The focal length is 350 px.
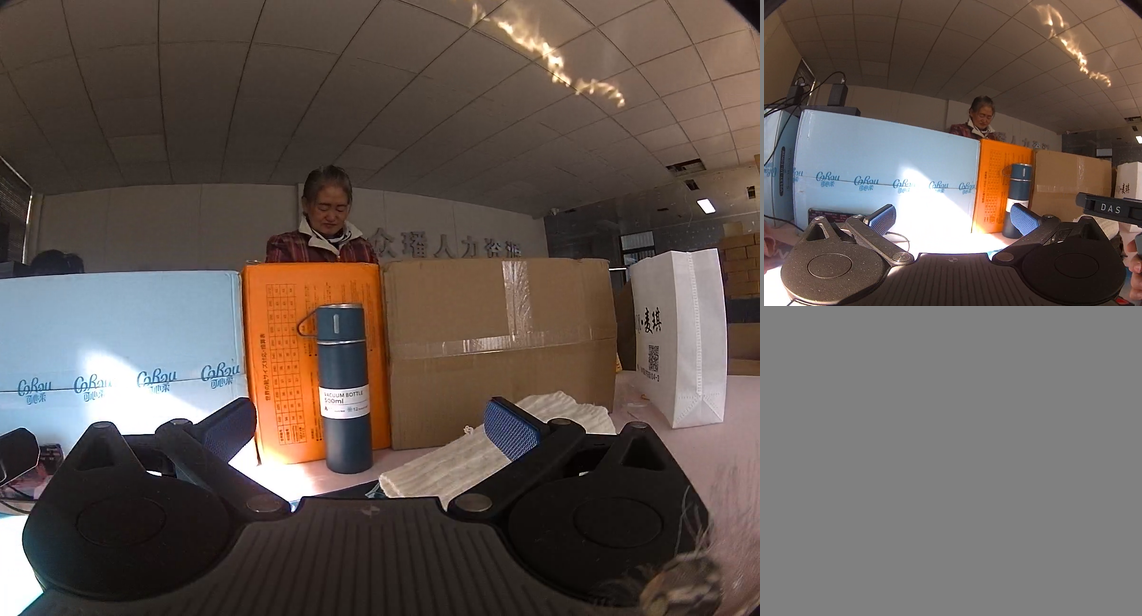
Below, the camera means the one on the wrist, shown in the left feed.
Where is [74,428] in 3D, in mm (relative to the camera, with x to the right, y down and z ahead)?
(-359, 138, 301)

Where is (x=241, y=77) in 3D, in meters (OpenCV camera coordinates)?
(-0.884, -1.650, 1.916)

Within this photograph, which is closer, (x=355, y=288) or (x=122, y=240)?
(x=355, y=288)

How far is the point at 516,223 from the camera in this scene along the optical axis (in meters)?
5.091

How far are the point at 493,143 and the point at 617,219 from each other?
3211mm

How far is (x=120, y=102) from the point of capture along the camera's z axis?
5.902ft

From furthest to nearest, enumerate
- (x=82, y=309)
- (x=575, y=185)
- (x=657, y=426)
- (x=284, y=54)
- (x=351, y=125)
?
(x=575, y=185), (x=351, y=125), (x=284, y=54), (x=657, y=426), (x=82, y=309)

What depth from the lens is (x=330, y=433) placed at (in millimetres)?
439

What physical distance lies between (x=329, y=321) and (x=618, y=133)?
3692 mm

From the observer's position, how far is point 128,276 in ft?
1.192

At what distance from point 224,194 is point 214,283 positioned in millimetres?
3742

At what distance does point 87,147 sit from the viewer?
86.73 inches

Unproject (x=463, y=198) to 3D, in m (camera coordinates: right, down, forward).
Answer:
(1.328, -1.630, 4.617)

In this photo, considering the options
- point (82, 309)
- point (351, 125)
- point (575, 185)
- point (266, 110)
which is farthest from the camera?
point (575, 185)

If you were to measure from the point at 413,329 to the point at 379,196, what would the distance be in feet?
13.499

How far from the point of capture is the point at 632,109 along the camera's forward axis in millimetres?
2038

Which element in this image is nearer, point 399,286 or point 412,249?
point 399,286

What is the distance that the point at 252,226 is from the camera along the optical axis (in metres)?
3.739

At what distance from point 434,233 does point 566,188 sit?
1982mm

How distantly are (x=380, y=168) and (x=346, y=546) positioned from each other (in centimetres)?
398.1

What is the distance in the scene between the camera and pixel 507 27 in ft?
4.882

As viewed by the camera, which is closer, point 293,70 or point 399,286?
point 399,286

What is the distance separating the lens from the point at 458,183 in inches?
161.43
